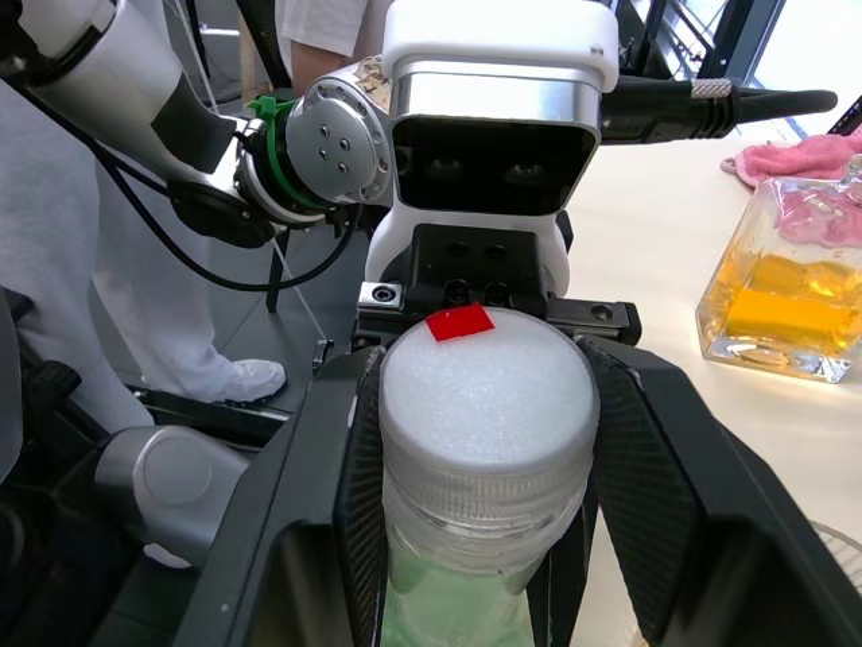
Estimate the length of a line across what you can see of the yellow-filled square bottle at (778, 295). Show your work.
Physical size ≈ 13.3 cm
Edges: (778, 178), (778, 372)
Apparent size = 372 - 178 = 194 px
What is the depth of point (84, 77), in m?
0.236
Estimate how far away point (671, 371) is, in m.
0.078
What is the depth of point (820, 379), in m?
0.362
